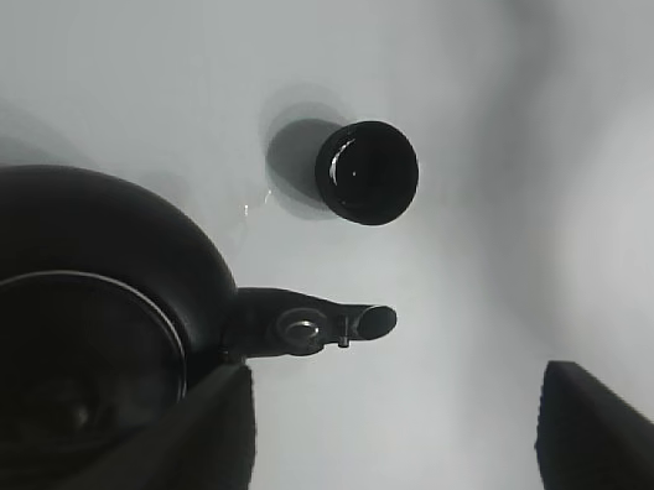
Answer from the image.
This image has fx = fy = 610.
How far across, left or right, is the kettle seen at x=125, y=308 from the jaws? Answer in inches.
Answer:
Roughly 3.1 inches to the left for the kettle seen at x=125, y=308.
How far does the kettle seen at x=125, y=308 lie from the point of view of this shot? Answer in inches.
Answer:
Estimated at 7.2 inches.
